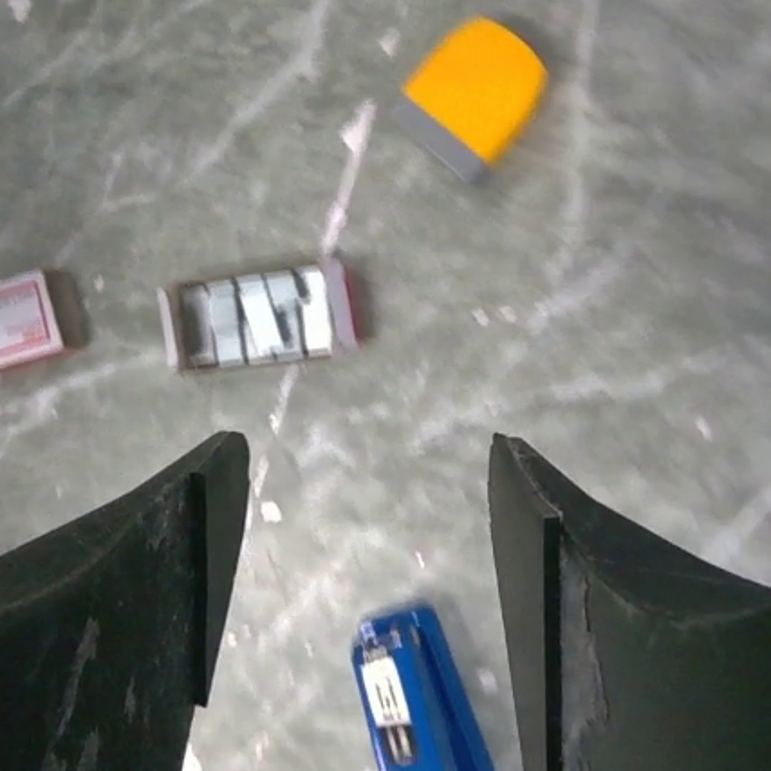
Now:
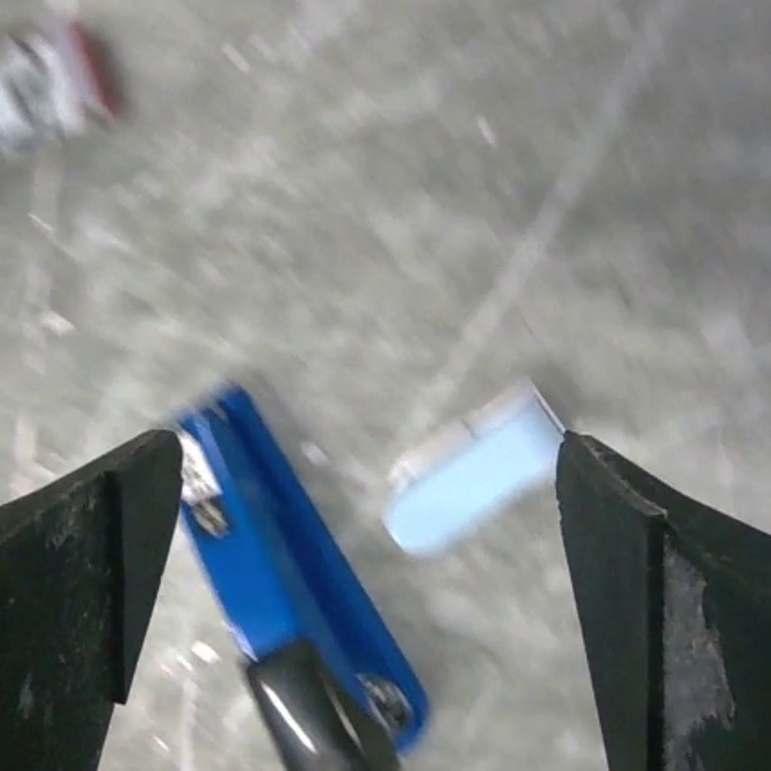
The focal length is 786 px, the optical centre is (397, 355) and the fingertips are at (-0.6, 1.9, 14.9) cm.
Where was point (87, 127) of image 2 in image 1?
[333, 348]
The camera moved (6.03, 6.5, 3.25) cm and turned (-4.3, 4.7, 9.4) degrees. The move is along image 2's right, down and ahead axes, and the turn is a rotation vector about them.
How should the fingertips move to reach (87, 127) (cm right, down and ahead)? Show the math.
In image 1: (333, 348)
Lens distortion: small
With the camera's turn undone = (333, 348) rotated by (4.3, -4.7, -9.4) degrees = (262, 305)
Parallax in y = 305 − 127 = 178 px
Pixels from centre = 305 − 355 = -50 px
Depth = (focal length × move down − pixels from centre × move ahead) ÷ parallax = (786 × 6.5 − (-50) × 3.25) ÷ 178 = (5109 − (-162.5)) ÷ 178 = 5271.5 ÷ 178 = 29.6 cm
Right of the camera = (x − centre x) × depth ÷ focal length = (87 − 397) × 29.6 ÷ 786 = -11.7 cm
Down from the camera = (y − centre y) × depth ÷ focal length = (127 − 355) × 29.6 ÷ 786 = -8.6 cm
From the fingertips = (right, down, depth) − fingertips = (-11.7, -8.6, 29.6) − (-0.6, 1.9, 14.9) = (-11.1, -10.5, 14.7) cm
Would closing now pinch that exact spot? no
